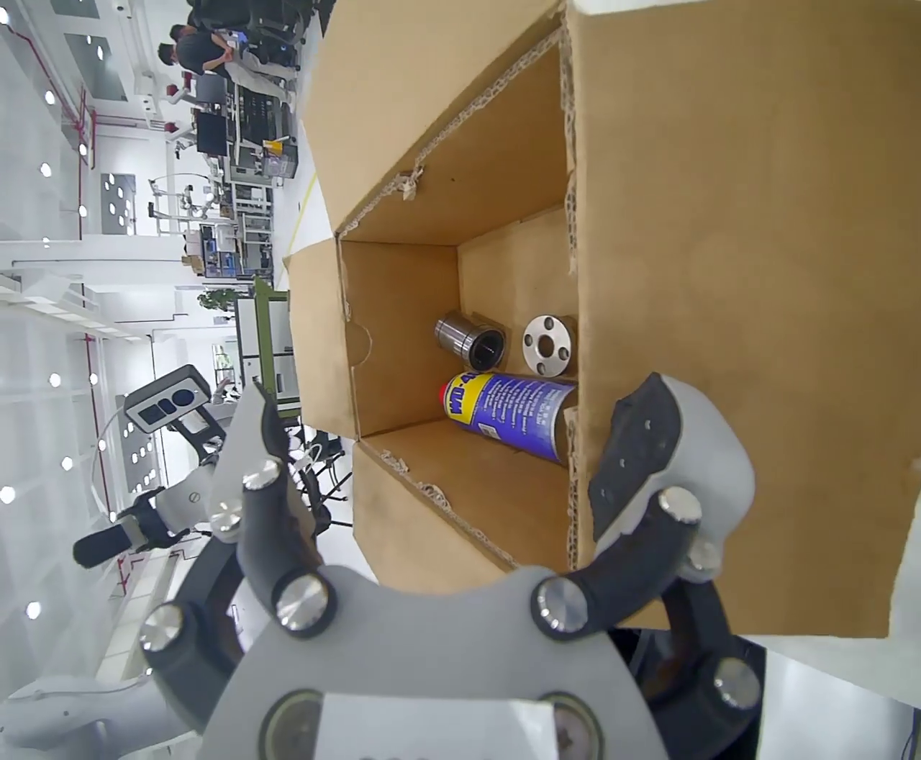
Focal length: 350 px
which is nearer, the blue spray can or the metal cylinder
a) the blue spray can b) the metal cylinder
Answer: a
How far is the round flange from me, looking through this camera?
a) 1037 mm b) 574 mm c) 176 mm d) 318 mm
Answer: d
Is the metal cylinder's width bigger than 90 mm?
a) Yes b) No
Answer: b
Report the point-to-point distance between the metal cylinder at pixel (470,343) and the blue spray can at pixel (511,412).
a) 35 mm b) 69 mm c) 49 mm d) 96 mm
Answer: d
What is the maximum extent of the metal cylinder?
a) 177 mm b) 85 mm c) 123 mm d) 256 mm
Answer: b
